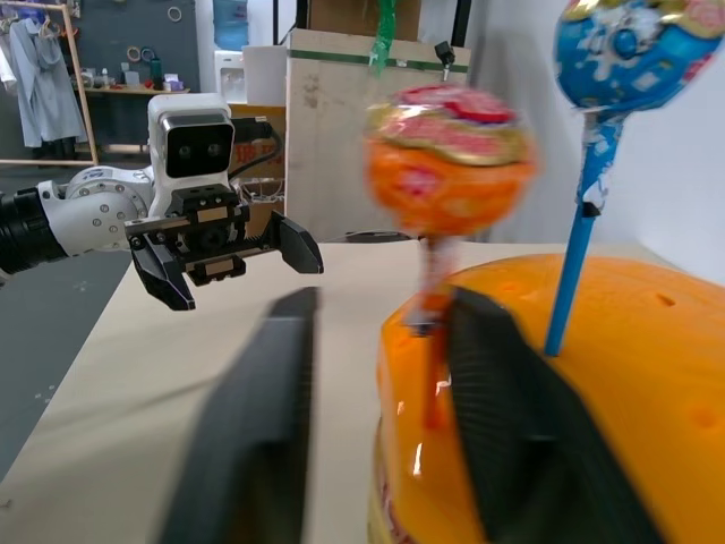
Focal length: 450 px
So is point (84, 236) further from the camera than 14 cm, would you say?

Yes.

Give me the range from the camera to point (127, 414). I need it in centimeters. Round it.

35

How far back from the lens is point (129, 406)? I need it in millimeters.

357

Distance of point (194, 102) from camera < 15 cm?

No.

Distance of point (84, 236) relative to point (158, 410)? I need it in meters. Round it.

0.15

